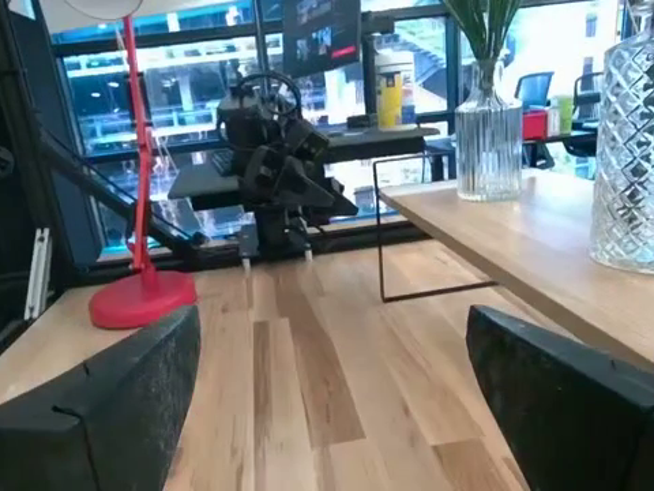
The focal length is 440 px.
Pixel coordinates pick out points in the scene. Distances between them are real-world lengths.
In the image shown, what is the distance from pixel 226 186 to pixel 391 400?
90.2 centimetres

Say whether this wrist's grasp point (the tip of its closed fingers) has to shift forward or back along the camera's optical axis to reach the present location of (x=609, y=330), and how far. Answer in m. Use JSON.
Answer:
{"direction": "forward", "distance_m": 0.085}

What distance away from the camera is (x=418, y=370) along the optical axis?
0.43 meters

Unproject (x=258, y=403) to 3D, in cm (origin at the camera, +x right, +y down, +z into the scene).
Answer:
(-6.2, 14.2, 39.5)

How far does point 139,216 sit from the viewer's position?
0.62 meters

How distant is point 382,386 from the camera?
0.41 m

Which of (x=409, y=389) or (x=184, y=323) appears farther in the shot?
(x=409, y=389)

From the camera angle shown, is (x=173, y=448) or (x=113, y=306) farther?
(x=113, y=306)

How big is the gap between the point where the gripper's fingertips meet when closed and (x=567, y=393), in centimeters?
5.0

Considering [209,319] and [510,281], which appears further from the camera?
[209,319]

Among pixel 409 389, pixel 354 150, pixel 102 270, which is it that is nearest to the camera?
pixel 409 389

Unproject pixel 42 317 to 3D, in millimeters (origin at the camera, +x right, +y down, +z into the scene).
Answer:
(-408, 103, 605)

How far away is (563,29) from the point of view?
3.28m

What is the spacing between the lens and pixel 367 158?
131.0 centimetres

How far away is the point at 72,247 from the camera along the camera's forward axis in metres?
0.72

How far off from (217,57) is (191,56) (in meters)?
0.20

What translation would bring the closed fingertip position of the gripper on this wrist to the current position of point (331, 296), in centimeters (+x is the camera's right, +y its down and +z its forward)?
(0.2, 5.0, 49.1)

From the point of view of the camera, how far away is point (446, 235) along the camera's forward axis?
0.36m

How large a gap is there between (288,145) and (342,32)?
0.83 metres

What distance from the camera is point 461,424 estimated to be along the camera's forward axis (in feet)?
1.16

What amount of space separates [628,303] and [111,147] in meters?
3.64

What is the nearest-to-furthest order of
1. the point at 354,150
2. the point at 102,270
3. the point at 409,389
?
the point at 409,389
the point at 102,270
the point at 354,150

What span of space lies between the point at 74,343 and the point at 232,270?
267mm

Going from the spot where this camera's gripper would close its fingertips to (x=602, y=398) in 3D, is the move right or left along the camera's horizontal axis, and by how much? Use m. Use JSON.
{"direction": "right", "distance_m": 0.038}

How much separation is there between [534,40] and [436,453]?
3.71 metres

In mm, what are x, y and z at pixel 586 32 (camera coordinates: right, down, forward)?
(1841, -1520, 3260)

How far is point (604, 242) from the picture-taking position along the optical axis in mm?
254
